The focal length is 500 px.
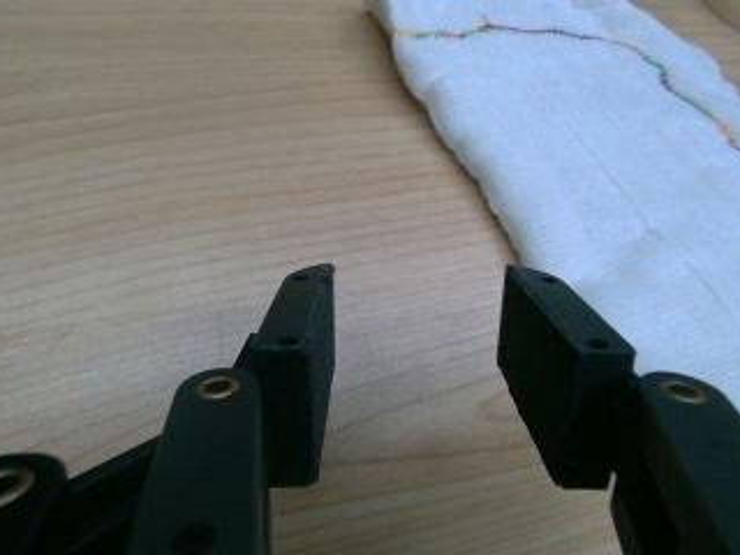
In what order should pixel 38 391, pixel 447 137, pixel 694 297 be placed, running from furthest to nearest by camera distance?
pixel 447 137, pixel 694 297, pixel 38 391

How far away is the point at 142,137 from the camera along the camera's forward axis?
16.2 cm

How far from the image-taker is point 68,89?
0.169m

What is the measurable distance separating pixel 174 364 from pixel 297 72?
0.120 m

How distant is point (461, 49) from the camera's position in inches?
7.74

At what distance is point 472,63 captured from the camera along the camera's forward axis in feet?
0.636

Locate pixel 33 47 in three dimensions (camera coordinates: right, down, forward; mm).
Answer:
(-120, -82, 178)

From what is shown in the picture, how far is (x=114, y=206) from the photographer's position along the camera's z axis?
0.482ft

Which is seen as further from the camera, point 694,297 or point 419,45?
point 419,45

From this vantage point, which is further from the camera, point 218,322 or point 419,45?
point 419,45

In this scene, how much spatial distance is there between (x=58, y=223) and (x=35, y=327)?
0.107 ft

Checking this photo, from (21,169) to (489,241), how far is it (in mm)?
144

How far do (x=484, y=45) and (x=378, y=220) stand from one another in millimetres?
98

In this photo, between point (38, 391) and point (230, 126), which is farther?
point (230, 126)

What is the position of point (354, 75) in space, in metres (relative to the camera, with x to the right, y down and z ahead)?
(-0.006, -0.078, 0.193)

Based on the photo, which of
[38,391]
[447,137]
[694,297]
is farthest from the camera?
[447,137]

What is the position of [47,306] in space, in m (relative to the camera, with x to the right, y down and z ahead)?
(-0.083, 0.007, 0.128)

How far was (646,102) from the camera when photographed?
202mm

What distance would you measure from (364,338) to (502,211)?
2.55 inches

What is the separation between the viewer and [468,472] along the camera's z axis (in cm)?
12.2

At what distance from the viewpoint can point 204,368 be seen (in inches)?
4.95

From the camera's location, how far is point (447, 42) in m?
0.196

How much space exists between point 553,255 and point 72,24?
19.3 cm
